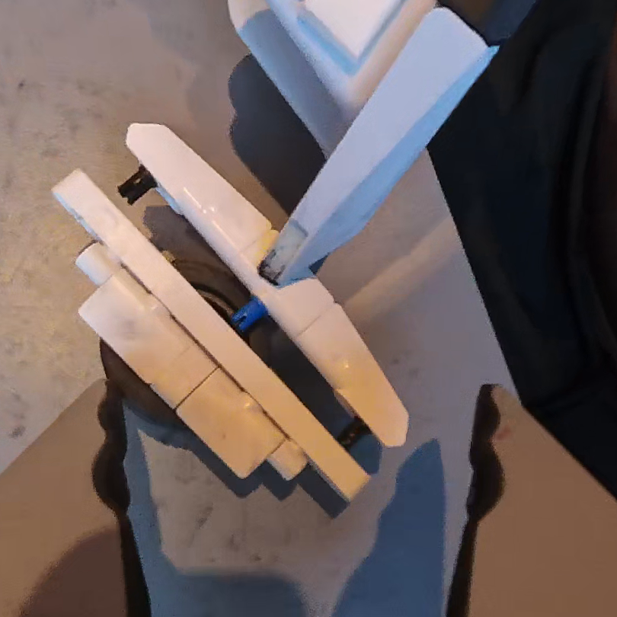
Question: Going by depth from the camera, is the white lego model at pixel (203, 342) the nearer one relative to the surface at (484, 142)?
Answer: Yes.

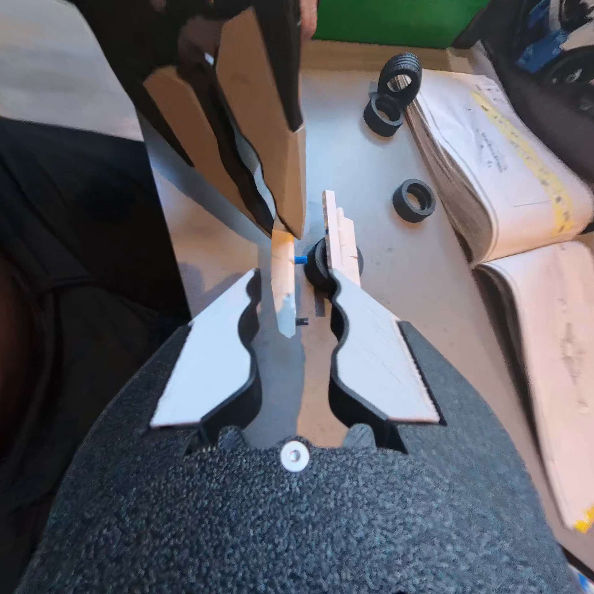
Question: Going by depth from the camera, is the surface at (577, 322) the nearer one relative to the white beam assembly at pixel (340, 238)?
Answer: No.

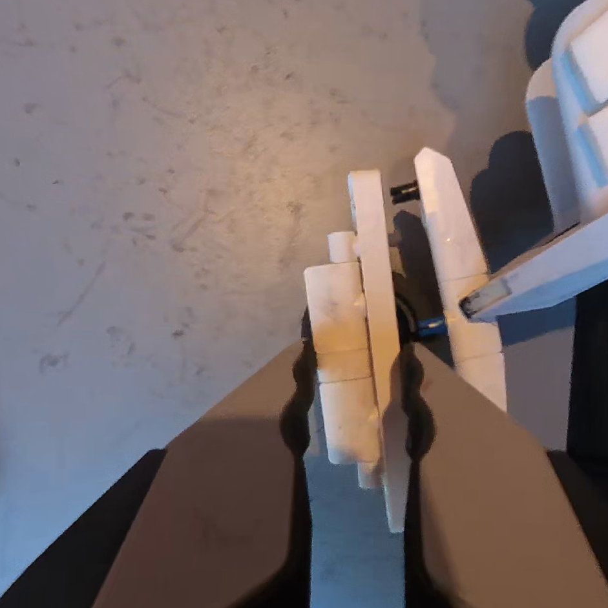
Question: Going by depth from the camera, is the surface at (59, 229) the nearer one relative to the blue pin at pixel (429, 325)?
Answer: No.

